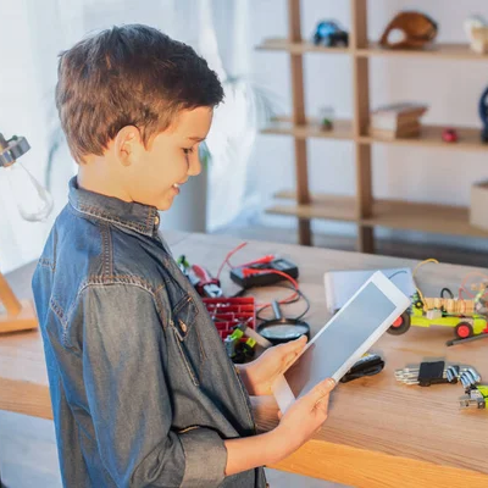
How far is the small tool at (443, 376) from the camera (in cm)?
157.1
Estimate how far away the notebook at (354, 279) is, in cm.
193.2
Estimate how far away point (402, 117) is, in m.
3.91
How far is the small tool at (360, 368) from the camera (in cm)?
160.7
